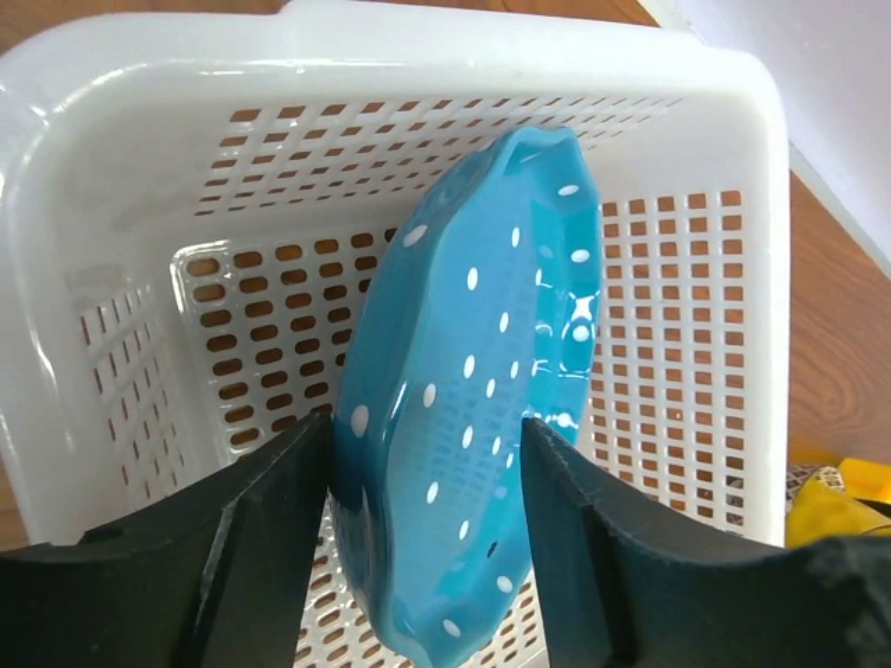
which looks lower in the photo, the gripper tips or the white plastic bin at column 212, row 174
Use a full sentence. In the photo, the gripper tips appear lower than the white plastic bin at column 212, row 174.
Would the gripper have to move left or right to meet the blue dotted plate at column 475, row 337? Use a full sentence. To grasp the blue dotted plate at column 475, row 337, the jaws have to slide right.
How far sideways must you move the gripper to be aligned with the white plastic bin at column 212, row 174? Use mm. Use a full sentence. Compared with the fingertips, the white plastic bin at column 212, row 174 sits off to the side by 55 mm to the left.
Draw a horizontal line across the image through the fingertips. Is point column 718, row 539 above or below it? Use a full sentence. Point column 718, row 539 appears below the fingertips in the image.
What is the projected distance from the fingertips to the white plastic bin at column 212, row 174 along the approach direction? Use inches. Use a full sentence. The gripper's remaining advance to be level with the white plastic bin at column 212, row 174 is 1.8 in.
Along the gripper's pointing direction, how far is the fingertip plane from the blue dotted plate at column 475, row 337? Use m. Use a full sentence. The blue dotted plate at column 475, row 337 lies ahead of the gripper tips, along the gripper axis, by 0.022 m.
